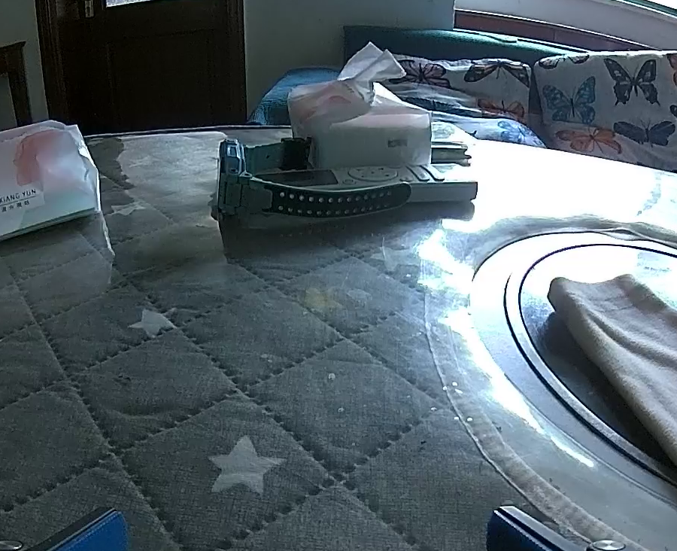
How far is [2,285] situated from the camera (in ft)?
0.899

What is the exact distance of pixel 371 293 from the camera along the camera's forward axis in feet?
0.883

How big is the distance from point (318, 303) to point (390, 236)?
87 mm

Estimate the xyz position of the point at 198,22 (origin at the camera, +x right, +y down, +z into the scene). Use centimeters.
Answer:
(-55.3, -107.2, 210.1)

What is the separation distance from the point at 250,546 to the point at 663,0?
130.64 inches

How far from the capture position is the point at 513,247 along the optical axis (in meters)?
0.329

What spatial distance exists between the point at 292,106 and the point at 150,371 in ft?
0.993

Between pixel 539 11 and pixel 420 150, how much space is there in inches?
97.24

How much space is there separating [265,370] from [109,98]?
7.802ft

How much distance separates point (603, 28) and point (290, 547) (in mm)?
2926

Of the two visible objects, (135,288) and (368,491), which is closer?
(368,491)

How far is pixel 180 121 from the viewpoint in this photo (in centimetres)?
225.7

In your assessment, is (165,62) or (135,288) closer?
(135,288)

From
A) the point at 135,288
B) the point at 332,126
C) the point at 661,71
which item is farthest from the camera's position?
the point at 661,71

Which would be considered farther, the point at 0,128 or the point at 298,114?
the point at 0,128

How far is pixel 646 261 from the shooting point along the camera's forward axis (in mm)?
332

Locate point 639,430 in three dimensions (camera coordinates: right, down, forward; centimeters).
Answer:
(12.2, 5.6, 19.5)

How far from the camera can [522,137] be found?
1657 mm

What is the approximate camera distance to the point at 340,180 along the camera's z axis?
1.215ft

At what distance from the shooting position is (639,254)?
342mm

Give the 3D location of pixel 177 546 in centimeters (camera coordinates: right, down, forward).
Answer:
(-4.6, 7.6, 14.0)

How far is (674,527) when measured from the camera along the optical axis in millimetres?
148

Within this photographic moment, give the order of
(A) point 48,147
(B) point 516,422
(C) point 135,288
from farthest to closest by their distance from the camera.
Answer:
(A) point 48,147, (C) point 135,288, (B) point 516,422
